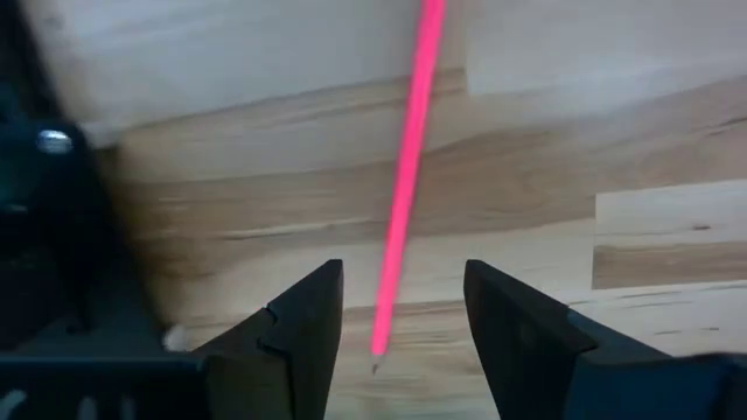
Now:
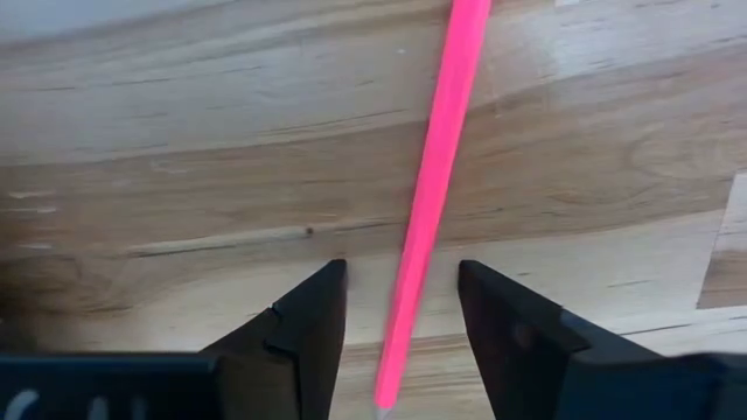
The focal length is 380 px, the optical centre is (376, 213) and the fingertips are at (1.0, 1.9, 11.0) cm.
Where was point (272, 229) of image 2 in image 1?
[308, 224]
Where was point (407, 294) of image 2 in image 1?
[391, 273]
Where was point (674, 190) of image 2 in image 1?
[559, 204]
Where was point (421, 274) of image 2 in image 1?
[400, 257]
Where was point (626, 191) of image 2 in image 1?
[529, 204]
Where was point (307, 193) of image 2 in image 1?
[328, 201]
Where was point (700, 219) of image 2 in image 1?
[581, 224]
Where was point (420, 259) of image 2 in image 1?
[398, 246]
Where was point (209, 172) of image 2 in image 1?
[272, 188]
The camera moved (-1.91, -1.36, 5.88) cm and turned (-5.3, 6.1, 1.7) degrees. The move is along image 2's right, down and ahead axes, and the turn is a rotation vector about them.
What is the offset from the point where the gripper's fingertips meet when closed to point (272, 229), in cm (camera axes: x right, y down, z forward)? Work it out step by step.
In image 1: (308, 224)
Lens distortion: small
Corrected for the turn = (308, 224) rotated by (5.3, -6.1, -1.7) degrees = (265, 191)
Shift in y = 191 - 229 = -38 px
Pixels from centre = 191 - 213 = -22 px
Depth = (focal length * move down - pixels from centre * move ahead) / shift = (380 * (-1.36) - (-22) * 5.88) / (-38) = (-516.8 - (-129.36)) / (-38) = -387.44 / (-38) = 10.2 cm
Right of the camera = (x - centre x) * depth / focal length = (272 - 376) * 10.2 / 380 = -2.8 cm
Down from the camera = (y - centre y) * depth / focal length = (229 - 213) * 10.2 / 380 = 0.4 cm
From the fingertips = (right, down, depth) - fingertips = (-2.8, 0.4, 10.2) - (1.0, 1.9, 11.0) = (-3.8, -1.5, -0.8) cm
Would the fingertips close on that exact spot? maybe
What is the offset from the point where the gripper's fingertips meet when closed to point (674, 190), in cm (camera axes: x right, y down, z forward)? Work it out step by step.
In image 1: (559, 204)
Lens distortion: small
Corrected for the turn = (559, 204) rotated by (5.3, -6.1, -1.7) degrees = (512, 165)
Shift in x = 512 - 674 = -162 px
Pixels from centre = 512 - 376 = 136 px
Depth = (focal length * move right - pixels from centre * move ahead) / shift = (380 * (-1.91) - 136 * 5.88) / (-162) = (-725.8 - 799.68) / (-162) = -1525.48 / (-162) = 9.4 cm
Right of the camera = (x - centre x) * depth / focal length = (674 - 376) * 9.4 / 380 = 7.4 cm
Down from the camera = (y - centre y) * depth / focal length = (190 - 213) * 9.4 / 380 = -0.6 cm
From the fingertips = (right, down, depth) - fingertips = (7.4, -0.6, 9.4) - (1.0, 1.9, 11.0) = (6.4, -2.5, -1.6) cm
Would the fingertips close on that exact spot? no
